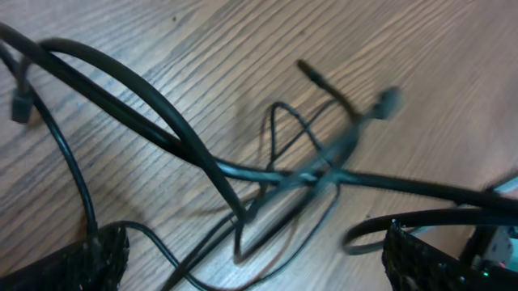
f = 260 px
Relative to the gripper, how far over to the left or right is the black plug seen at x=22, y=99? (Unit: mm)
left 153 millimetres
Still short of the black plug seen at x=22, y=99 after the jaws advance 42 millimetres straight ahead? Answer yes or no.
yes
